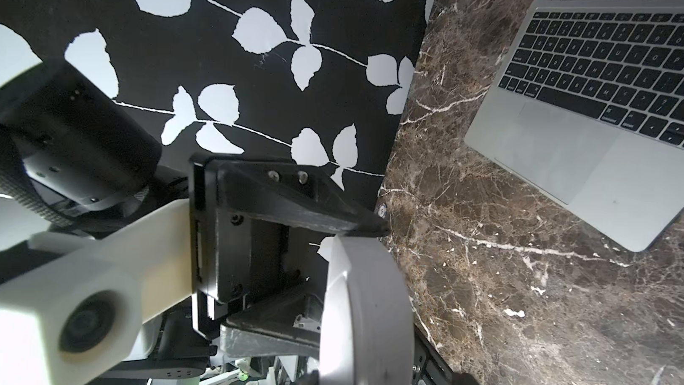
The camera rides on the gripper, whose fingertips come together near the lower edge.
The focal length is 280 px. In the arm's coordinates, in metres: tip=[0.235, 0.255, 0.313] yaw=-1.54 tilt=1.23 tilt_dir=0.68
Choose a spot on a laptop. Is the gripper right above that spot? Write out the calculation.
Laptop: at (642, 78)
Where the gripper would land: (383, 383)
Error right in the image ~ 0.039 m
Error up in the image ~ 0.251 m
Image right, in the arm's axes = (cos(yaw), sin(yaw)) = (cos(-1.54), sin(-1.54)) = (0.031, -1.000)
Image up, in the arm's axes = (-sin(yaw), cos(yaw)) = (1.000, 0.031)
Move = error right * image right + error up * image up = 0.039 * (0.031, -1.000) + 0.251 * (1.000, 0.031) = (0.252, -0.031) m
New position = tip + move = (0.235, 0.255) + (0.252, -0.031) = (0.487, 0.224) m
Distance to move = sqrt(0.252**2 + (-0.031)**2) = 0.254 m
Lined up (within 0.02 m)? 0.254 >= 0.02, so no
